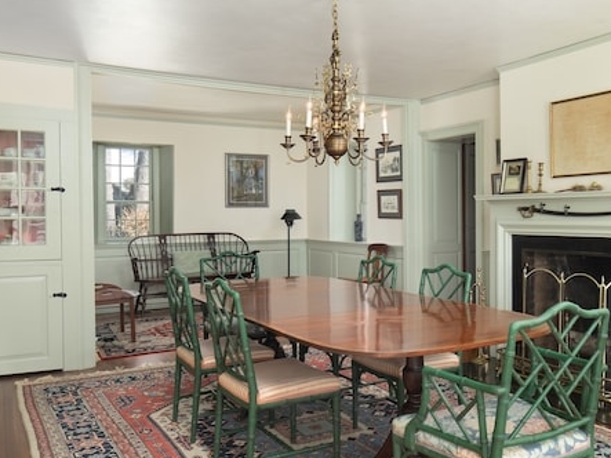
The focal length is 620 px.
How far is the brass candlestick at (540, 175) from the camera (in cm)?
457.8
